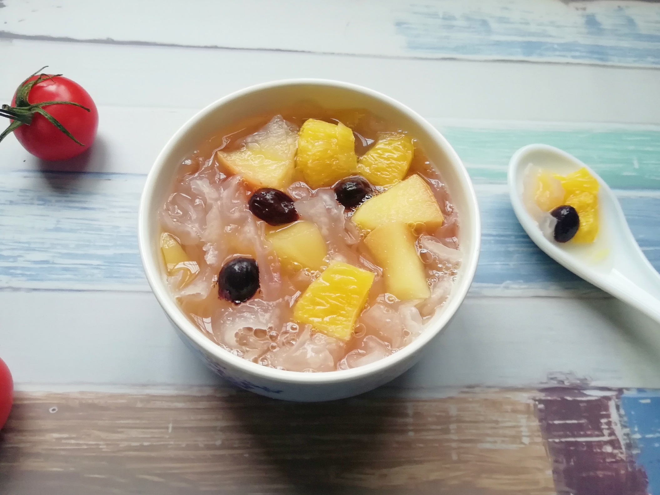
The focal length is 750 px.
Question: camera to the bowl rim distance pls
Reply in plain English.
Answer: Estimated at 8.6 in.

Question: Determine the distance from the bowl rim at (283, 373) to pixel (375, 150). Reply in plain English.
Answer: approx 3.8 in

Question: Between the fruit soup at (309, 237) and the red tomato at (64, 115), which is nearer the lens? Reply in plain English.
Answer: Pretty sure it's the fruit soup.

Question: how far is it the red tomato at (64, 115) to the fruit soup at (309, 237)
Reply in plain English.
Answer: Just about 4.8 in.

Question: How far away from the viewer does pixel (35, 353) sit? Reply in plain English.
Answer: 11.0 in.

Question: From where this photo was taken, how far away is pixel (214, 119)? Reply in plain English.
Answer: 10.5 in, roughly.

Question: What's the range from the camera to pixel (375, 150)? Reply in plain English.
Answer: About 10.8 in.

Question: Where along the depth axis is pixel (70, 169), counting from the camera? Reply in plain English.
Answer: I'd say 12.4 in.

